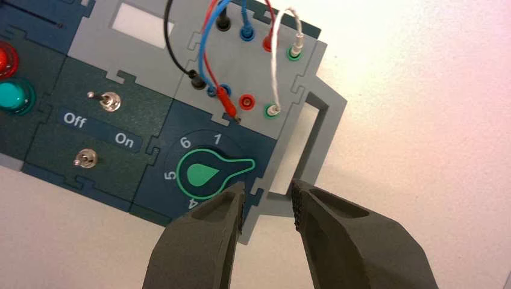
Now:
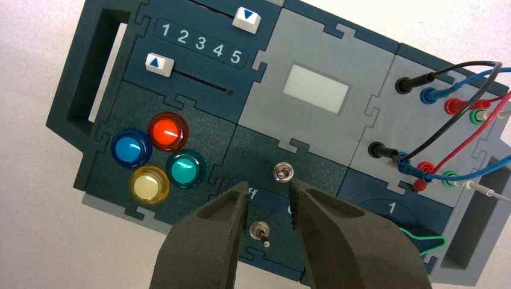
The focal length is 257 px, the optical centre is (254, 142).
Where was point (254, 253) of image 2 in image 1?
[83, 182]
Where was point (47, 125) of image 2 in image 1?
out of view
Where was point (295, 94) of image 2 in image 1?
[123, 30]
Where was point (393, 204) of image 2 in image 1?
[218, 135]
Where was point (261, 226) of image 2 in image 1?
[89, 154]
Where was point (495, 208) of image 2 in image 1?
[316, 138]
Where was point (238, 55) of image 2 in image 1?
out of view
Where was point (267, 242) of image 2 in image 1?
[93, 169]
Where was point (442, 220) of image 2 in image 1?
[266, 152]
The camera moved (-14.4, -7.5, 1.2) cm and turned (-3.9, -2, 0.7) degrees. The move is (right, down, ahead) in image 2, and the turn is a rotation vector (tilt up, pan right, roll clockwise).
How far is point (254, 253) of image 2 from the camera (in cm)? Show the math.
Match in image 1: (83, 182)
Lens distortion: small
With the camera's turn undone = (83, 182) rotated by (3.9, 2, -0.7) degrees = (97, 166)
Parallax in x = 97 - 254 = -157 px
Pixels from centre = 97 - 254 = -157 px
Depth = (focal length × move right - pixels from centre × move ahead) / parallax = (257 × (-14.4) - (-157) × 1.2) / (-157) = (-3700.8 - (-188.4)) / (-157) = -3512.4 / (-157) = 22.4 cm
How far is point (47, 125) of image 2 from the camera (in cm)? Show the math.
Match in image 1: out of view, so can't triangulate
Depth by eye ≈ 20.8 cm
